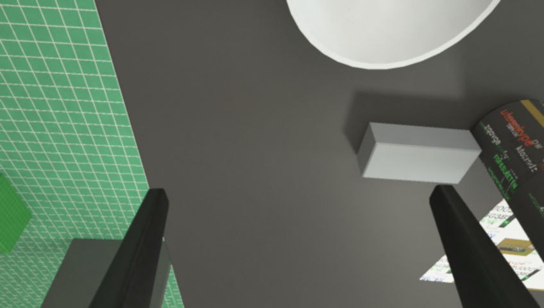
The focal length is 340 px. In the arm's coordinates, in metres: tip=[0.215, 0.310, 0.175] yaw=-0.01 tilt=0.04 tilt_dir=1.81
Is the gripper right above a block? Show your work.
Block: at (416, 153)
Where the gripper would land: (289, 52)
Gap right in the picture ~ 0.090 m
Gap up in the picture ~ -0.064 m
Picture right, in the arm's axes = (cos(yaw), sin(yaw)) = (cos(-0.01), sin(-0.01)) = (1.000, -0.010)
Picture up, in the arm's axes = (-sin(yaw), cos(yaw)) = (0.010, 1.000)
Move = gap right * picture right + gap up * picture up = 0.090 * (1.000, -0.010) + (-0.064) * (0.010, 1.000) = (0.089, -0.065) m
Target = tip + move = (0.215, 0.310) + (0.089, -0.065) = (0.304, 0.245) m
Distance to move = sqrt(0.089**2 + (-0.065)**2) = 0.110 m
Lined up (within 0.02 m)? 0.110 >= 0.02, so no
